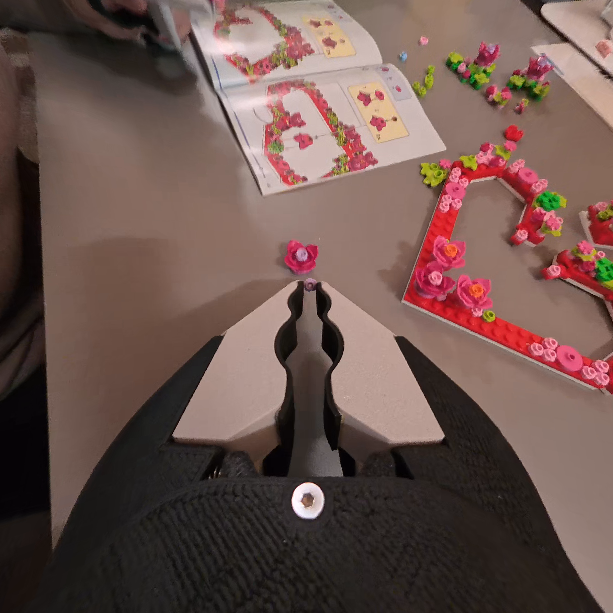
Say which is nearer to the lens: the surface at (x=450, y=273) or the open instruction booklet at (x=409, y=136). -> The surface at (x=450, y=273) is the nearer one.
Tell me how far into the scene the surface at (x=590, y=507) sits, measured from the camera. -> Looks like 144 mm.
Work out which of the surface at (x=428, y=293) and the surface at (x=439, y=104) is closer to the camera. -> It's the surface at (x=428, y=293).
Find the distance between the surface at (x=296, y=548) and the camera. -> The camera is 44 mm from the surface at (x=296, y=548).
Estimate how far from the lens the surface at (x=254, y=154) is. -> 218 mm.
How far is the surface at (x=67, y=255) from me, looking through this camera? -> It's roughly 175 mm from the lens.
